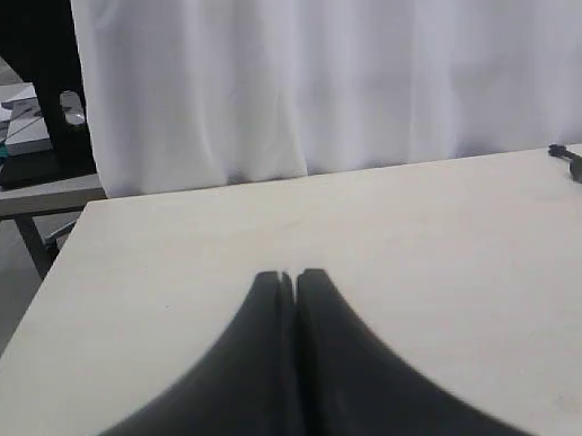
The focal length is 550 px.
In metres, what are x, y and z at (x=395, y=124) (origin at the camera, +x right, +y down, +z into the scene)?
(0.128, -0.115, 0.678)

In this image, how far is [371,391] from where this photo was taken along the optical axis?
0.072 m

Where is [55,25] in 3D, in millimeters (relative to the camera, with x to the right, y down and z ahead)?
(-299, -245, 699)

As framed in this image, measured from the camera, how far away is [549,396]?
36.7 cm

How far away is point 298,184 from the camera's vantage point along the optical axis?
0.679m

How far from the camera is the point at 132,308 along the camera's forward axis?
48.8cm

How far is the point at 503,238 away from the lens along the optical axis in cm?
53.2

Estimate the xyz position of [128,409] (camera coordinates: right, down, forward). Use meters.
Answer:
(-0.111, 0.130, 0.388)

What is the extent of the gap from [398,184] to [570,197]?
0.180 metres

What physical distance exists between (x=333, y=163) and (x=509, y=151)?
0.746ft

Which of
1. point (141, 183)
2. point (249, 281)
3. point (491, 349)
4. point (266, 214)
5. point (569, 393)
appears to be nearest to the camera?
point (569, 393)

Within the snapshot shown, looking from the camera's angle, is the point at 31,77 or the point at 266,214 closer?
the point at 266,214

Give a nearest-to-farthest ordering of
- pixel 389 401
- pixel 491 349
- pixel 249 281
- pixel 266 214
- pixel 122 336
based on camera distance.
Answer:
pixel 389 401, pixel 491 349, pixel 122 336, pixel 249 281, pixel 266 214

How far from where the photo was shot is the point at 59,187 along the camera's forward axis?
29.67 inches

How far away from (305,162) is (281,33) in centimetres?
16.3

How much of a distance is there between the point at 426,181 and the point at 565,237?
171mm

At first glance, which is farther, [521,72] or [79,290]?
[521,72]

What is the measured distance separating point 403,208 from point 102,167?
36.7 centimetres

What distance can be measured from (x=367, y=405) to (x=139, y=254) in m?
0.526

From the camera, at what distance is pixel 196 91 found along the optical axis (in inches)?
24.93

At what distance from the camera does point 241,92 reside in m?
0.638

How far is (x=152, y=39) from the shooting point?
602 mm
